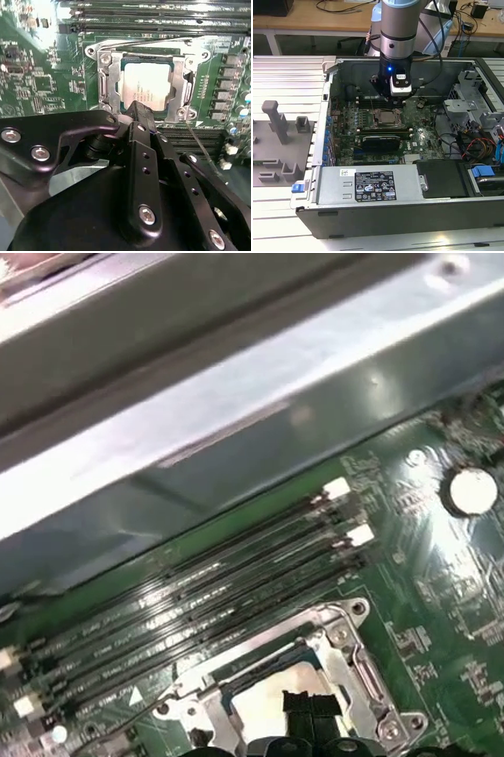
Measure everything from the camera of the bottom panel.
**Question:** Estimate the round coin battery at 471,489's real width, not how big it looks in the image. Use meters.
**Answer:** It's about 0.025 m across.

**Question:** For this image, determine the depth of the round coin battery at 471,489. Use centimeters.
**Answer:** I'd estimate 19.7 cm.

